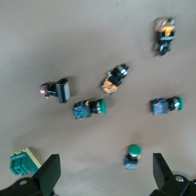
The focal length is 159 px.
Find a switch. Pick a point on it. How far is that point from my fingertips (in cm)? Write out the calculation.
Where the fingertips would meet: pixel (106, 156), depth: about 16.4 cm
Switch: pixel (22, 161), depth: about 42.1 cm
Forward = object depth - fingertip depth = 42.1 - 16.4 = 25.7 cm
Right of the fingertips: about -24.3 cm
Down from the fingertips: about 11.1 cm
Total distance = sqrt(forward^2 + right^2 + down^2) = sqrt(25.7^2 + (-24.3)^2 + 11.1^2) = 37.1 cm
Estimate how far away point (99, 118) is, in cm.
43.3
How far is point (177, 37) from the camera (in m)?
0.36
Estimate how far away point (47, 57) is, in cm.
34.7
